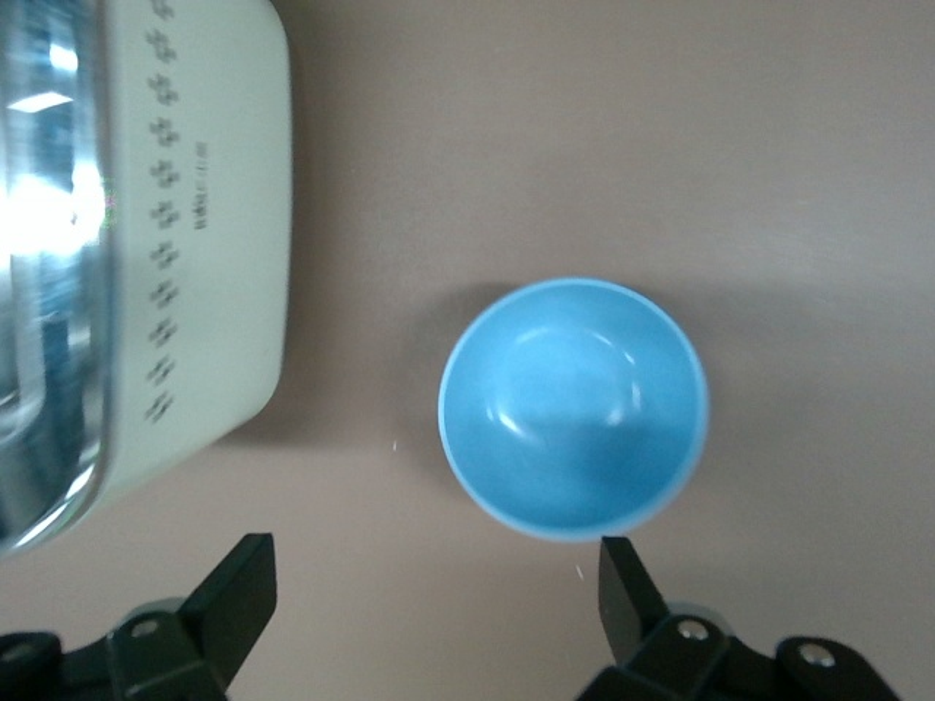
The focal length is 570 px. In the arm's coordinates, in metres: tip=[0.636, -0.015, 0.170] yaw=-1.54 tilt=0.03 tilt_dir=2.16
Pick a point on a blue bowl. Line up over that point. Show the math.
Blue bowl: at (573, 397)
Where the gripper would land: (457, 453)
Offset right in the picture: about 0.065 m
Offset up in the picture: about 0.020 m
Picture right, in the arm's axes = (cos(yaw), sin(yaw)) = (cos(-1.54), sin(-1.54)) = (0.031, -1.000)
Picture up, in the arm's axes = (-sin(yaw), cos(yaw)) = (1.000, 0.031)
Move = offset right * picture right + offset up * picture up = 0.065 * (0.031, -1.000) + 0.020 * (1.000, 0.031) = (0.022, -0.064) m
New position = tip + move = (0.636, -0.015) + (0.022, -0.064) = (0.658, -0.079) m
Length of the move = sqrt(0.022^2 + (-0.064)^2) = 0.068 m
Lined up to begin with (within 0.02 m)? 0.068 >= 0.02, so no
